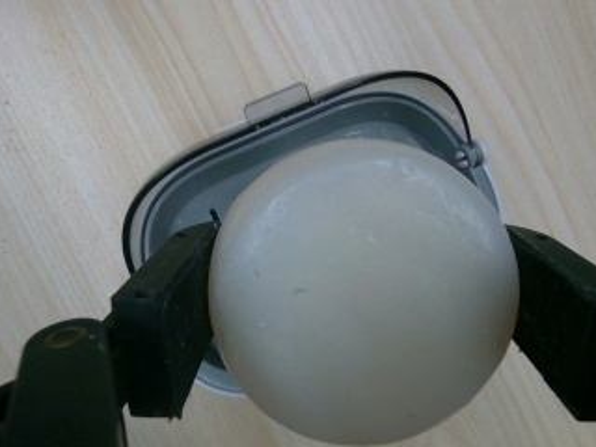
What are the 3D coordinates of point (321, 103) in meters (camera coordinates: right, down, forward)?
(0.009, -0.043, 0.146)

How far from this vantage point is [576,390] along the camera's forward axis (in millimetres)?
69

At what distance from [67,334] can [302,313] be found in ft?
0.129

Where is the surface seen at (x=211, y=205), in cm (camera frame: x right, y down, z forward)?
(-3.2, -0.7, 15.4)

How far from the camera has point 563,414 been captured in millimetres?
200

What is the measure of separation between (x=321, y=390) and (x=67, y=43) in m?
0.175

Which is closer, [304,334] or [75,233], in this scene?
[304,334]

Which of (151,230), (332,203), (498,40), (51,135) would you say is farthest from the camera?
(498,40)

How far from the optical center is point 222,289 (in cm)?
8.1

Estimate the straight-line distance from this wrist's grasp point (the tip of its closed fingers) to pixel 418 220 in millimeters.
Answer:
38

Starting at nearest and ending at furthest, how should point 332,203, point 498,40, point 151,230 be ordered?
point 332,203, point 151,230, point 498,40

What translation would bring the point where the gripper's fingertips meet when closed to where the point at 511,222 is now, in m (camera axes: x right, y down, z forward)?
(0.091, -0.007, 0.084)

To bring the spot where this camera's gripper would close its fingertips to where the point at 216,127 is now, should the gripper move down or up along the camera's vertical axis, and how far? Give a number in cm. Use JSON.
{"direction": "up", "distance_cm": 4.9}

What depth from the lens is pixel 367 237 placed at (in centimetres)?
7.6

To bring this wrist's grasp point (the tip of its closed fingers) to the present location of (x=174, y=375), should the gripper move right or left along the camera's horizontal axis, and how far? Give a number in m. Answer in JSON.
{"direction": "left", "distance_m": 0.036}

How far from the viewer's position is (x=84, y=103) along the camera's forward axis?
0.175 metres

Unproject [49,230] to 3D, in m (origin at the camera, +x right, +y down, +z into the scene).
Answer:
(-0.104, 0.003, 0.174)

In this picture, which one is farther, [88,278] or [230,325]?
[88,278]

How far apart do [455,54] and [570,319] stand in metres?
0.160

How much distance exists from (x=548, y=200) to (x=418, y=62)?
0.096 m

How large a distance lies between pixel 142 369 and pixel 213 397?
0.412 ft

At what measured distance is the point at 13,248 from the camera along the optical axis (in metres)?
0.173

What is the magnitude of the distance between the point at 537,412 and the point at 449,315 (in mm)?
171

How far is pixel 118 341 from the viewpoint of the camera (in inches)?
2.66

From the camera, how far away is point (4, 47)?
17.1cm

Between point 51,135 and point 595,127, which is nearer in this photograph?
point 51,135

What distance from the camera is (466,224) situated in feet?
0.252
